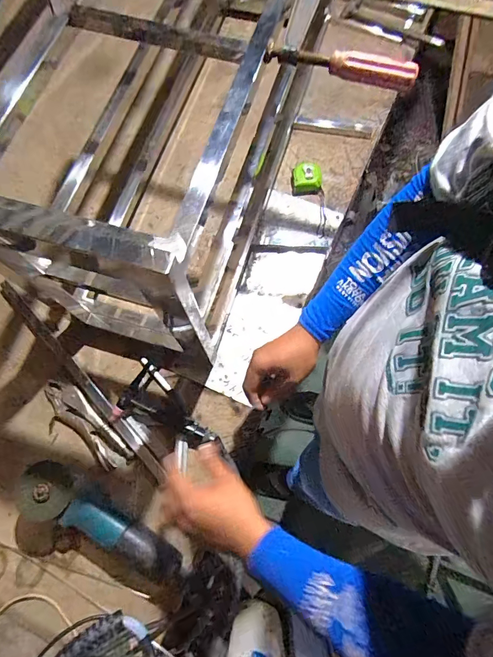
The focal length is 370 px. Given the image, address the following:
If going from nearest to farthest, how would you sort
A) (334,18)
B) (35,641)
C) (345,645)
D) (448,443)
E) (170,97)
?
1. (448,443)
2. (345,645)
3. (35,641)
4. (170,97)
5. (334,18)

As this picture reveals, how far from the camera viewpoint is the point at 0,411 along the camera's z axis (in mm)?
701

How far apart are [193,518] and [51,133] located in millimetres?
924

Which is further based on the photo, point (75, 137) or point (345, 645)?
point (75, 137)

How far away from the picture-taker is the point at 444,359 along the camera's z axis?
0.260m

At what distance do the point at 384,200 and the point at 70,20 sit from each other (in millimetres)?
1551

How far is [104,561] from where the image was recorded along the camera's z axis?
62.8 centimetres

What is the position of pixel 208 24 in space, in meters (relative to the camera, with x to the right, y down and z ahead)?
(-0.109, -0.861, 1.049)

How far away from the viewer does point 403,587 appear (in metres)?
1.148

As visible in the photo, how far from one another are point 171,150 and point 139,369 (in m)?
0.540

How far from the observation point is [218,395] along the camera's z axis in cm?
71.1

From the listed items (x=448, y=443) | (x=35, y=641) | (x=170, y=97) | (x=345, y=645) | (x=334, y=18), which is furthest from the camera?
(x=334, y=18)

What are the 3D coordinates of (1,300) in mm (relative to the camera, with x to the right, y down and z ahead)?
(-517, -59, 783)

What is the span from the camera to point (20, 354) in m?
0.740

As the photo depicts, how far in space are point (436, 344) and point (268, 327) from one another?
49.0cm

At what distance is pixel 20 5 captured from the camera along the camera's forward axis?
0.976 meters

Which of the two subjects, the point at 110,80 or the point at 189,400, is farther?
the point at 110,80

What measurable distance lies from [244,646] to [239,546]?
2.737 ft

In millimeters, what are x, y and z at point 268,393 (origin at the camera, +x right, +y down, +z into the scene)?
(34, 101, 569)

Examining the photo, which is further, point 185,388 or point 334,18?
point 334,18

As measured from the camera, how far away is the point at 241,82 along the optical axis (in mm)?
454

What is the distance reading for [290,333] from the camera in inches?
21.58

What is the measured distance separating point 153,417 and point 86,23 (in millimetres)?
604
